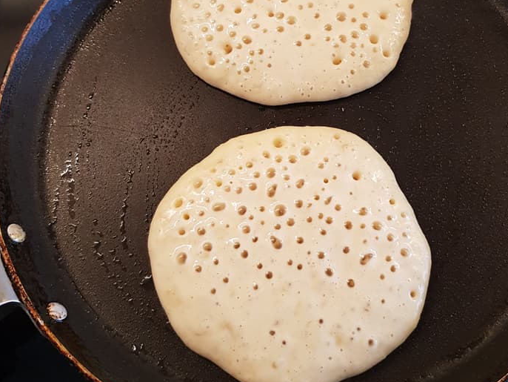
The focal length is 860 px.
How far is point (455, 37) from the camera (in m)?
0.42
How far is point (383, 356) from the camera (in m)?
0.36
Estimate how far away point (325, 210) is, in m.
0.38
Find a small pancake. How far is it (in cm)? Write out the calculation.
Position in the image: (290, 258)
Opposite edges: (152, 222), (423, 294)
Apparent span = sqrt((423 - 152)**2 + (294 - 222)**2) = 280 px
True span ~ 12.0 cm
Distance = focal length * true span / apparent span = 860 * 12.0 / 280 = 36.9 cm
